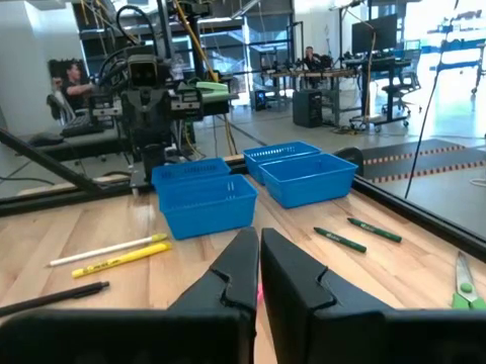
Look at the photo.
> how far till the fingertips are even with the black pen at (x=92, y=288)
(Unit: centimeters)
About 23.7 centimetres
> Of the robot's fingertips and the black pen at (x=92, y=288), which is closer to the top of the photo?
The robot's fingertips
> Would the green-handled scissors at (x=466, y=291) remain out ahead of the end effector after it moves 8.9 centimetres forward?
Yes
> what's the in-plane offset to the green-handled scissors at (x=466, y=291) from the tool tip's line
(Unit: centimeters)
Right 23.1 centimetres / down 16.4 centimetres
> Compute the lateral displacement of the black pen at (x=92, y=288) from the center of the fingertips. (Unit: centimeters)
Left 18.1 centimetres
